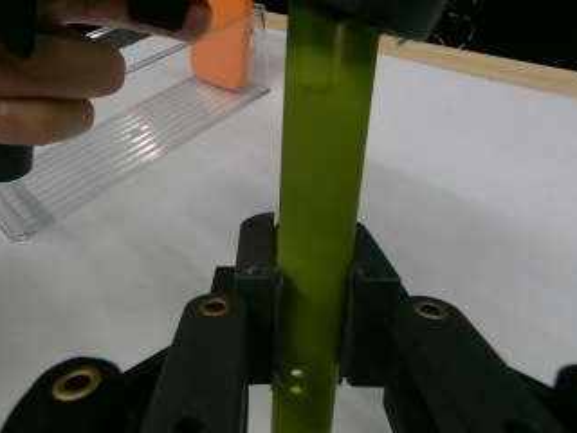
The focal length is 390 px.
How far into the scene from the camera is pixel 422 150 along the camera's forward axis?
286 mm

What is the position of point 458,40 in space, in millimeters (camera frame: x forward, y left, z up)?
(1471, -620, 644)

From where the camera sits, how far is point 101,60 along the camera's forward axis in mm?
150

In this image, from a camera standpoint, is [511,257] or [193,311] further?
[511,257]

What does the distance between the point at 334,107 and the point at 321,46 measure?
0.40 inches

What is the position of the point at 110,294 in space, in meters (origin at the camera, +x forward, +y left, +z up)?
(0.213, 0.100, -0.044)

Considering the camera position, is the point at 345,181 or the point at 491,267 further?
the point at 491,267

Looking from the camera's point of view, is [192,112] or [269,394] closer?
[269,394]

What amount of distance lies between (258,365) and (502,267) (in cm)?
17.7

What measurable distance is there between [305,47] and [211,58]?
0.326 metres

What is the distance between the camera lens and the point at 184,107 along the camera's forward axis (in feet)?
1.175

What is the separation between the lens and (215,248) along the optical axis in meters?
0.233

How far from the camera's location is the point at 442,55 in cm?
44.6

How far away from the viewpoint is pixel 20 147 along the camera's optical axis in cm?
15.4

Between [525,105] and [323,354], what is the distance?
0.314 meters

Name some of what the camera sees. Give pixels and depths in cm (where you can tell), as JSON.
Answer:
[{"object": "clear plastic tray", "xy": [123, 136]}, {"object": "case", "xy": [320, 181], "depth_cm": 7.2}]

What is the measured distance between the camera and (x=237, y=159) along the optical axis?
0.296 metres

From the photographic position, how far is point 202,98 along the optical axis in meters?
0.367
